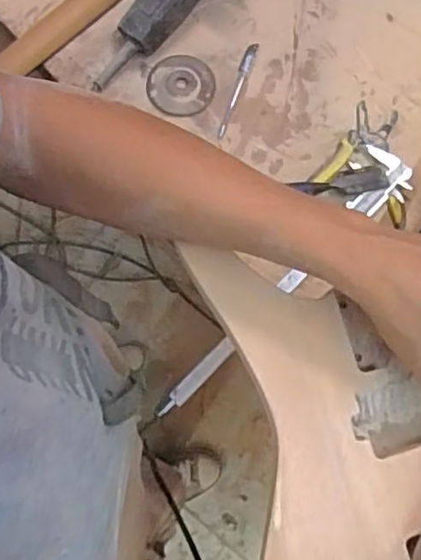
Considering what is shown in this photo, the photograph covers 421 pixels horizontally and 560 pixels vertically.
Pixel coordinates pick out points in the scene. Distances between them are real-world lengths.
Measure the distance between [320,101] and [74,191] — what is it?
0.494m

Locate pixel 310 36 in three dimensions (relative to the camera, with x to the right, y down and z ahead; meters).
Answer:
(0.137, -0.331, 0.789)

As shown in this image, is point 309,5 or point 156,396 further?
point 156,396

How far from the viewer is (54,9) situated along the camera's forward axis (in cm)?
76.1

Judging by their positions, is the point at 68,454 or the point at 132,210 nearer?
the point at 132,210

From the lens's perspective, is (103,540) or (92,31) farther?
(92,31)

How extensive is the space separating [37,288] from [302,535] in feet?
0.745

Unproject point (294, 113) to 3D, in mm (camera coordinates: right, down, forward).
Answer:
(109, -217, 770)

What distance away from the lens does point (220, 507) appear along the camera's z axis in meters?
1.366

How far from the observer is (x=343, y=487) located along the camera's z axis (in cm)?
40.0

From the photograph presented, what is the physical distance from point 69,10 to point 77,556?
632 millimetres

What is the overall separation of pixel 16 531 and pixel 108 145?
8.92 inches

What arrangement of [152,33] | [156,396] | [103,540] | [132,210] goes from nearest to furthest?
[132,210] → [103,540] → [152,33] → [156,396]

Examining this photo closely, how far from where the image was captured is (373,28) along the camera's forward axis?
0.790 m

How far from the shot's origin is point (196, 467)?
134.2 centimetres

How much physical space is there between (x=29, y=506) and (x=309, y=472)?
6.54 inches

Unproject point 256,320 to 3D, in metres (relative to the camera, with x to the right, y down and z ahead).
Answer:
(0.030, 0.024, 0.416)

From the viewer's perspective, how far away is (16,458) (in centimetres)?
37.4

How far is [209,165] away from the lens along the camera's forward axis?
1.193 feet

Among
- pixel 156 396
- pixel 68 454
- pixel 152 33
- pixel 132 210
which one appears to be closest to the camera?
pixel 132 210

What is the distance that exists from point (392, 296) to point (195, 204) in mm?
124

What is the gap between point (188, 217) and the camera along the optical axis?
36.6 centimetres

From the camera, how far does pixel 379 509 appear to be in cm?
39.9
